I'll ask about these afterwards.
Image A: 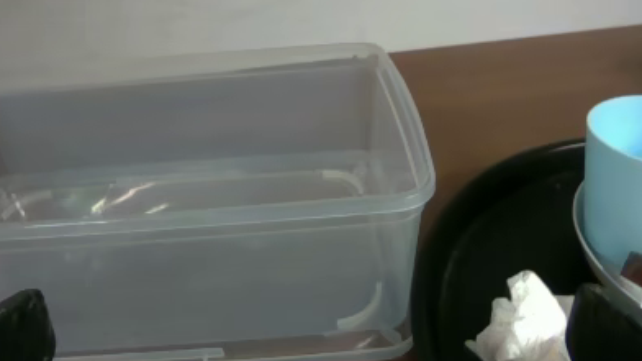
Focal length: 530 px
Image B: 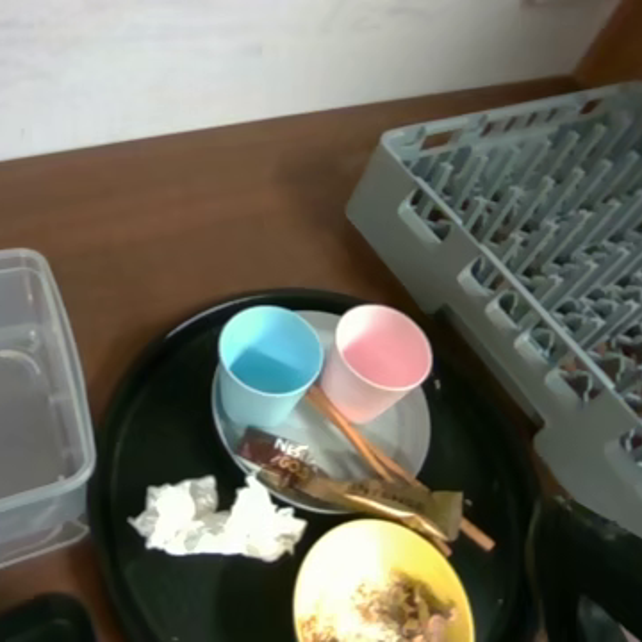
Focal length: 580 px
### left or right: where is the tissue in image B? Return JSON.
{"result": "left"}

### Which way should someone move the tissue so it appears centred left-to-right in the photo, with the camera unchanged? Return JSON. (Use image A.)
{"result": "left"}

